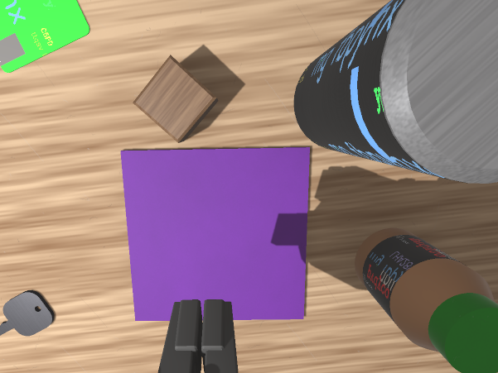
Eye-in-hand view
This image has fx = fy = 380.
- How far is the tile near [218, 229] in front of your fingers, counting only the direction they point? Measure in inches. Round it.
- 4 inches.
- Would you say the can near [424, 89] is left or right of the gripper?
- Right.
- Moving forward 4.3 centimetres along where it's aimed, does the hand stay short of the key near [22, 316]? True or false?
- True.
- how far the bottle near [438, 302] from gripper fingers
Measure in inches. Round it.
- 4 inches.
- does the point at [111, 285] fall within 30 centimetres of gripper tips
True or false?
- True.
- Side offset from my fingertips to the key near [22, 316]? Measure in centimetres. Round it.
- 12 centimetres to the left.
